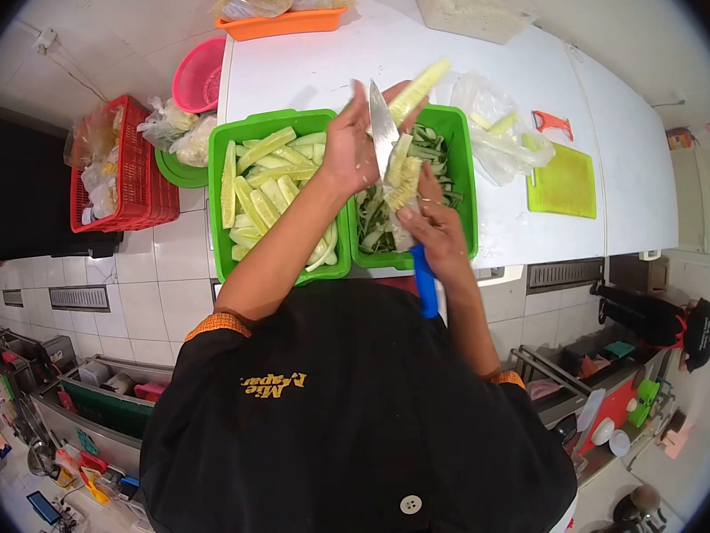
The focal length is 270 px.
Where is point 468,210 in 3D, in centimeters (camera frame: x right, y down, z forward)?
(21.4, -10.6, 47.8)

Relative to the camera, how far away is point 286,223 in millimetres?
326

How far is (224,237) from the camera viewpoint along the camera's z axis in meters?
0.462

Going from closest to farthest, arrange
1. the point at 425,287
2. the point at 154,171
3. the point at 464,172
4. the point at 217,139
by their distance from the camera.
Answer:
1. the point at 425,287
2. the point at 217,139
3. the point at 464,172
4. the point at 154,171

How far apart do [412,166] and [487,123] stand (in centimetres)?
44.2

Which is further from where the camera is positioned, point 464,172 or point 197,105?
point 197,105

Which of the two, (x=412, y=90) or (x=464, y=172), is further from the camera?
(x=464, y=172)

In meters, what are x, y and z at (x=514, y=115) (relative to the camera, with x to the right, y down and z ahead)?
(0.413, -0.390, 0.541)

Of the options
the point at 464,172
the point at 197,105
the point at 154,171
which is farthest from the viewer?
the point at 154,171

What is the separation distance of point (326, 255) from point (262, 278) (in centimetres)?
16.5

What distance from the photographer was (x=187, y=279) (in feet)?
4.596

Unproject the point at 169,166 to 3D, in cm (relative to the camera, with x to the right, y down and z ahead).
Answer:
(-74.0, -40.1, 85.9)

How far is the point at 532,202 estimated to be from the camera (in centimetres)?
57.5

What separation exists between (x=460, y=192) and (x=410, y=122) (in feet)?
0.743

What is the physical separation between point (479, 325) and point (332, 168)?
0.933ft

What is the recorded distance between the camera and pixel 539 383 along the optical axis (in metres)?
1.136

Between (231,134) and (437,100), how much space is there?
448 mm

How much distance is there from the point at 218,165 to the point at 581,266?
2.526m

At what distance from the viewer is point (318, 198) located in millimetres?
316

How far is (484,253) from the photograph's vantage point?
0.585 m

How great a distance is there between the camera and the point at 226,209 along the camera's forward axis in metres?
0.437

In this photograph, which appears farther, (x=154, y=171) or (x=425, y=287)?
(x=154, y=171)

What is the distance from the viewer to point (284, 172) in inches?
17.46
